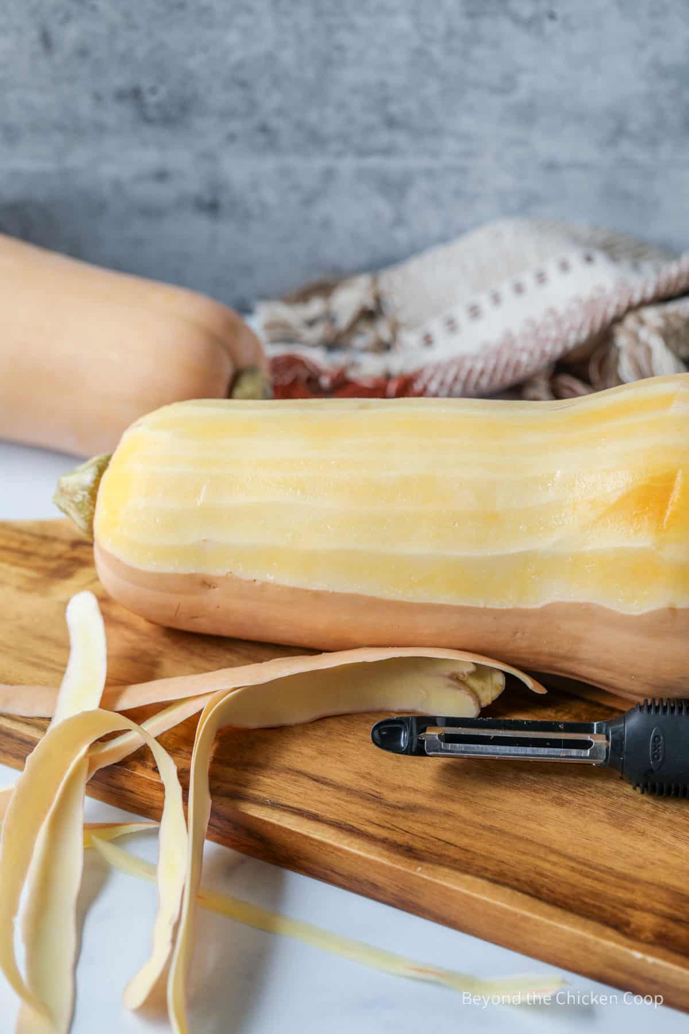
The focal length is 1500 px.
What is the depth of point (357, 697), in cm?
42.9
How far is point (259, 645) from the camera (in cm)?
46.2
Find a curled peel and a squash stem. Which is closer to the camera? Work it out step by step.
Curled peel: pixel (329, 938), depth ≈ 37.9 cm
Squash stem: pixel (82, 492), depth ≈ 46.4 cm
Compare the depths: 37.9 < 46.4
Closer to the camera: curled peel
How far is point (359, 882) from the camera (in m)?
0.390
